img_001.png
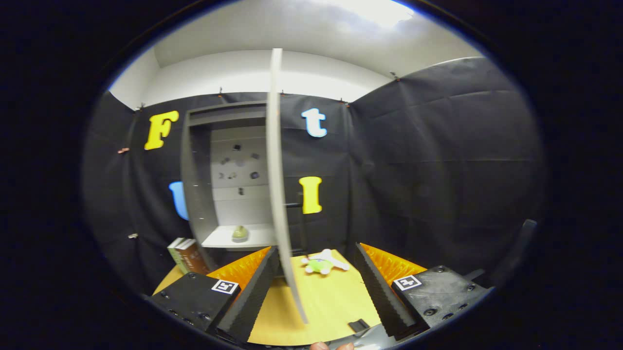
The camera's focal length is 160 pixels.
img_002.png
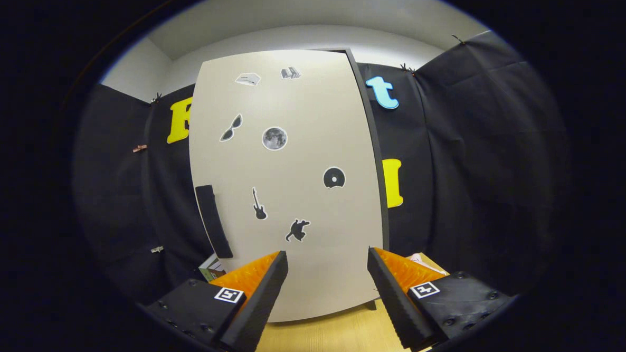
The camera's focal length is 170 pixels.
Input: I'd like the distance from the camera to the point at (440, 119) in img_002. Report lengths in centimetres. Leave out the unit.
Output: 82.1
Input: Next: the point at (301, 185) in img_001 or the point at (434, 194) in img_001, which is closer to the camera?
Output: point at (434, 194) in img_001
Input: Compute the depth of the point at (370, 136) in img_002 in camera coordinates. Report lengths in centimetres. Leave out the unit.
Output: 31.4
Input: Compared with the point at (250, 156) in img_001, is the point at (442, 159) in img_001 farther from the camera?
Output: no
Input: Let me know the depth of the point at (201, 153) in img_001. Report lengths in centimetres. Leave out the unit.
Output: 60.9
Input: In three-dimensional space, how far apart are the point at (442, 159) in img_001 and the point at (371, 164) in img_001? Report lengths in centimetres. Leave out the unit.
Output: 57.5
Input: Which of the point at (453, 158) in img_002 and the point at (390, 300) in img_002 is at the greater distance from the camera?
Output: point at (453, 158) in img_002
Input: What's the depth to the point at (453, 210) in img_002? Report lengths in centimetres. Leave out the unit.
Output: 78.6
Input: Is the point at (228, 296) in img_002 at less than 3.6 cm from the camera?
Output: no
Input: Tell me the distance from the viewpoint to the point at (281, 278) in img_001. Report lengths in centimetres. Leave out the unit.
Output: 66.3
